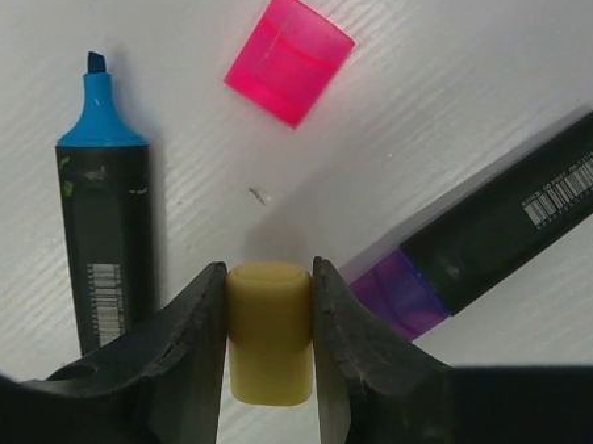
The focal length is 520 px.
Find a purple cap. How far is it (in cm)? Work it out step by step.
Pixel: (393, 289)
Endpoints: (374, 267), (424, 331)
Apparent size = √((424 − 374)² + (331 − 267)²) = 81 px
Real size ≈ 2.5 cm
Depth = focal length × real size / apparent size = 520 × 2.5 / 81 = 16.0 cm
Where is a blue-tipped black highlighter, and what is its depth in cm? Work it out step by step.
Pixel: (100, 156)
Endpoints: (62, 205), (149, 199)
Apparent size = √((149 − 62)² + (205 − 199)²) = 87 px
Real size ≈ 2.5 cm
Depth = focal length × real size / apparent size = 520 × 2.5 / 87 = 14.9 cm
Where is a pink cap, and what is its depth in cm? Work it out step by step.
Pixel: (293, 53)
Endpoints: (259, 104), (318, 15)
Apparent size = √((318 − 259)² + (104 − 15)²) = 107 px
Real size ≈ 2.9 cm
Depth = focal length × real size / apparent size = 520 × 2.9 / 107 = 14.1 cm
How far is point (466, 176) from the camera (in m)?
0.16
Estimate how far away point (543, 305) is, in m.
0.17
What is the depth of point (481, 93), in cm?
15.8
